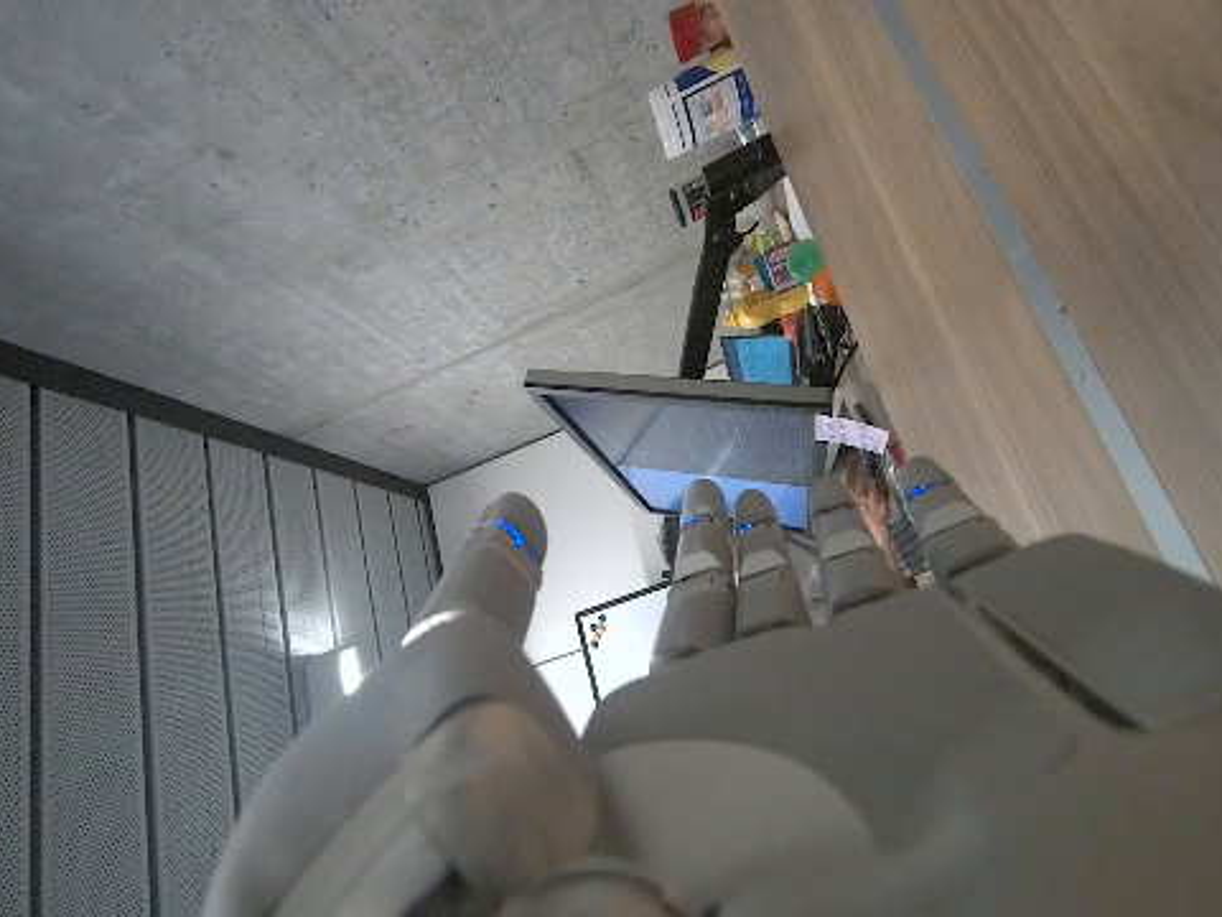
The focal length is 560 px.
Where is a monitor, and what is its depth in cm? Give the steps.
Pixel: (670, 431)
Endpoints: (579, 443), (823, 459)
Size in pixels = √((823 - 579)² + (459 - 443)²) = 245 px
Actual size ≈ 34.9 cm
Distance = focal length · actual size / size in pixels = 560 · 34.9 / 245 = 79.8 cm
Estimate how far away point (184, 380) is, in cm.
152.6
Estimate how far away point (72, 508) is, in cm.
126.4
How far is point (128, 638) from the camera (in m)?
1.28
